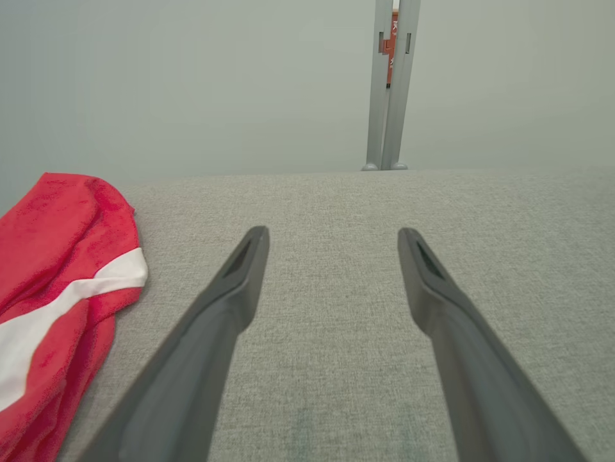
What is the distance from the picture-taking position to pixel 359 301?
20.9 centimetres

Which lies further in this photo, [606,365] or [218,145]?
[218,145]

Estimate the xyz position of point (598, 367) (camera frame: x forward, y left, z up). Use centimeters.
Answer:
(16.1, -16.2, -7.7)

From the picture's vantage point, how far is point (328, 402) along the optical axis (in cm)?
16.1

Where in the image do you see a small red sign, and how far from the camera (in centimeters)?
(391, 47), 57.0 centimeters

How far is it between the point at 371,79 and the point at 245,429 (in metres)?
0.618

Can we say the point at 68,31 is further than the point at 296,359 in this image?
Yes

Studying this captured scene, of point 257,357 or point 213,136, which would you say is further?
point 213,136

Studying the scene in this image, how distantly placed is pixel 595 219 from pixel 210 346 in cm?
35.4

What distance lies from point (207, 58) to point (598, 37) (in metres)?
0.768

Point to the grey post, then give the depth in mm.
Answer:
[380,96], 620 mm

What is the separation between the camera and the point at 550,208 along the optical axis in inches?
11.41

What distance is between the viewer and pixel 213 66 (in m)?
0.580

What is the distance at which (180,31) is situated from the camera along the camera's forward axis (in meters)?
0.545

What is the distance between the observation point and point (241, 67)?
583 mm

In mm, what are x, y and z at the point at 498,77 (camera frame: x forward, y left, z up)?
(598, -389, 313)

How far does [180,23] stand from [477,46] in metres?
0.552

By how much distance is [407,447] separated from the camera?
0.143 m

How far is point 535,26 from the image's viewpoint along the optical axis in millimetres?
544
